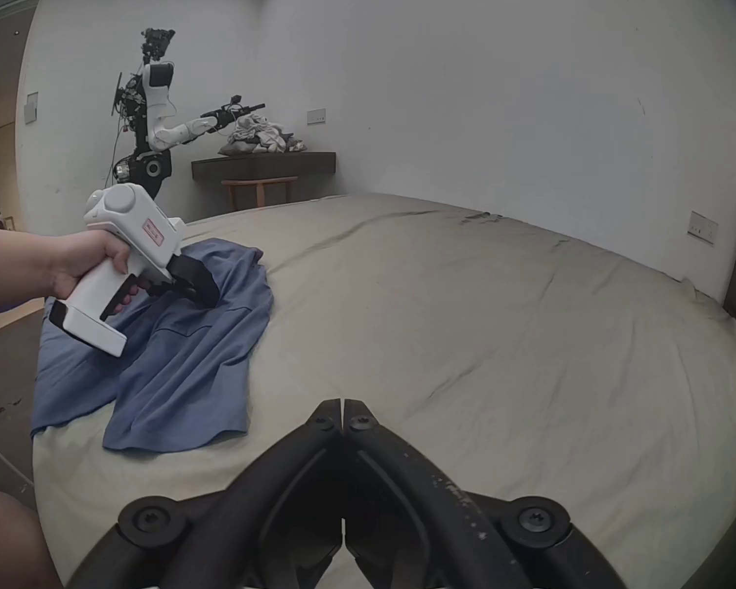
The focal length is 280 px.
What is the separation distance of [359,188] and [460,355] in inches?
56.89

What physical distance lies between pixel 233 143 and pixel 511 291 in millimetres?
1709

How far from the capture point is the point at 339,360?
0.30 metres

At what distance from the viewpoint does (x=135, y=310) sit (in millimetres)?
305

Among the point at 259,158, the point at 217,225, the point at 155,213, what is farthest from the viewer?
the point at 259,158

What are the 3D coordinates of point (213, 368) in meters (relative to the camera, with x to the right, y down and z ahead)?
(-0.160, 0.079, 0.255)

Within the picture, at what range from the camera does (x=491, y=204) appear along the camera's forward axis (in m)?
1.16

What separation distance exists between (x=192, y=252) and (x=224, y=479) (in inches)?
17.03

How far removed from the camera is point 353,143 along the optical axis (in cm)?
148.0

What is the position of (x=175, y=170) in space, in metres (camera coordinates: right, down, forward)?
(-1.425, -0.920, 1.593)

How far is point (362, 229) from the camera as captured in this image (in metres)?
0.78

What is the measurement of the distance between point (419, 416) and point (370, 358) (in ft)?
0.30

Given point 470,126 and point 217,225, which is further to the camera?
point 470,126

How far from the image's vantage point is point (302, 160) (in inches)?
55.56

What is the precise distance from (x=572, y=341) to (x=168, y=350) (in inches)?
21.45

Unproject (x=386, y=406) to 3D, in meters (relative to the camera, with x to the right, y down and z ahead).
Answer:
(0.018, 0.104, 0.246)

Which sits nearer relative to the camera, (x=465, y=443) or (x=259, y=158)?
(x=465, y=443)

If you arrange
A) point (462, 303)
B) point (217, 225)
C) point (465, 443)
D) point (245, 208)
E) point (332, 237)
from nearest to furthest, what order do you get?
point (465, 443)
point (462, 303)
point (332, 237)
point (217, 225)
point (245, 208)

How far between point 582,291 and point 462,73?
1116mm

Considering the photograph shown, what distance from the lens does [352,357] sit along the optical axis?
306 millimetres

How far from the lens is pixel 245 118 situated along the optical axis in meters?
1.34

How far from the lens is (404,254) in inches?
24.52

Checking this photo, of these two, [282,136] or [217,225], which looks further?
[282,136]
